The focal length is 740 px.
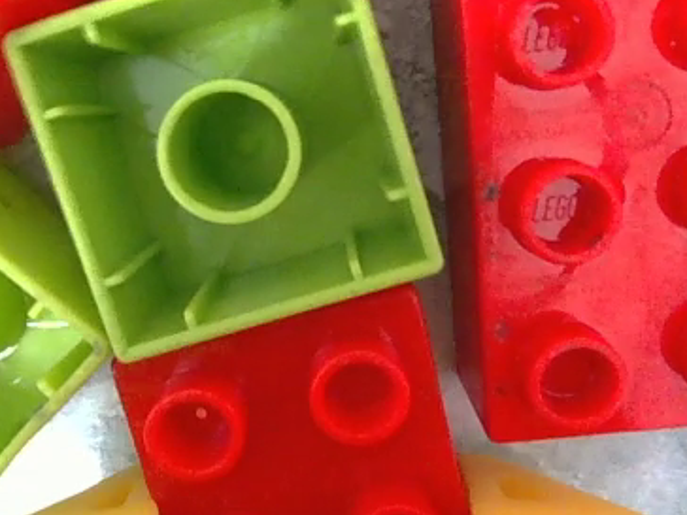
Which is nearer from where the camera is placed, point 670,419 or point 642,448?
point 670,419

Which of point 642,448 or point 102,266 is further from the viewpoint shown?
point 642,448

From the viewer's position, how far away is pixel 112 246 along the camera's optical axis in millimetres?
71

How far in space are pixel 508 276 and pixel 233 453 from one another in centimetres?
3.1

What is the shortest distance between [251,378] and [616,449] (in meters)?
0.052

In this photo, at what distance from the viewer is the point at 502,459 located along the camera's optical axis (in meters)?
0.097

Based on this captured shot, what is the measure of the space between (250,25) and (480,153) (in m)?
0.027

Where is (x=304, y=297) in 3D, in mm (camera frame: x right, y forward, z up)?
(-4, 68, -4)

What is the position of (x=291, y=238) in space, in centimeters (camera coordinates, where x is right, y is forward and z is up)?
(-0.6, 8.0, 0.2)

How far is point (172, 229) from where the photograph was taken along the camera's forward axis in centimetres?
7.9

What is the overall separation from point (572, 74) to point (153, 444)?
52mm

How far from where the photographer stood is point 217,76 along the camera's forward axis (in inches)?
3.03

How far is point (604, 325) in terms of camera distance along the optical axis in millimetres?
74

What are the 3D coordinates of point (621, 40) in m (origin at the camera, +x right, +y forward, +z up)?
(0.026, 0.069, 0.020)

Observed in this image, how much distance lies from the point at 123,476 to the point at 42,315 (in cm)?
2.2

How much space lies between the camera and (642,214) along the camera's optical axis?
0.072 metres

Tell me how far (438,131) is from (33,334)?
5.4 cm

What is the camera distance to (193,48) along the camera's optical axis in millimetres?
76

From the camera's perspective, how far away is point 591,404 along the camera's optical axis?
0.074 metres

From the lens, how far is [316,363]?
0.232 feet
